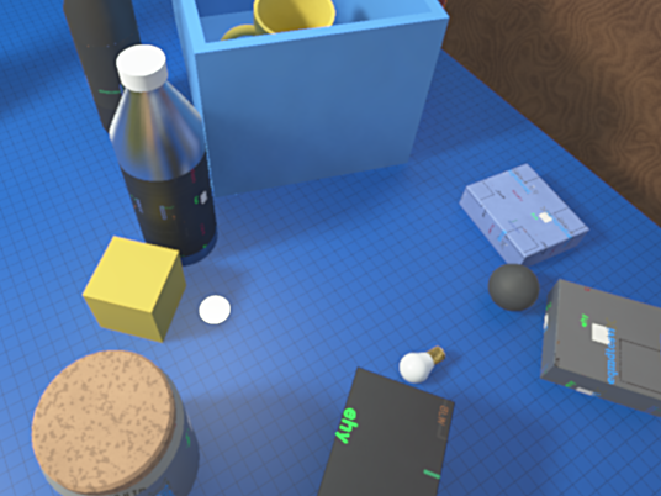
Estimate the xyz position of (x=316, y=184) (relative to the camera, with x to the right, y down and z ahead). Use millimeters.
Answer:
(-15, -64, 555)

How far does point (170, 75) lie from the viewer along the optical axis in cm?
62.7

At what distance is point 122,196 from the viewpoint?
0.528 metres

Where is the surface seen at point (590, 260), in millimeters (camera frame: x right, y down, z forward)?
(232, 10, 531)

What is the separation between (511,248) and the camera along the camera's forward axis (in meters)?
0.508

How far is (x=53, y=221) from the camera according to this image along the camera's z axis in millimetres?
506

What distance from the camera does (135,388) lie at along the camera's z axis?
12.47 inches

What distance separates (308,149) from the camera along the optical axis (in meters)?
0.518

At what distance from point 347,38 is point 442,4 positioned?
0.692ft

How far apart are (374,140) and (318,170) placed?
61mm

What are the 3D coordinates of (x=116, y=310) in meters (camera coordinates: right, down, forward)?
(-0.162, 0.047, 0.417)

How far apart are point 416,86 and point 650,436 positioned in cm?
32.4

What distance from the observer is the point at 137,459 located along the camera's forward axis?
297 millimetres

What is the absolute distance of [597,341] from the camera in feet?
1.496

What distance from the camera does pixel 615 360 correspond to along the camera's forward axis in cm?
44.8
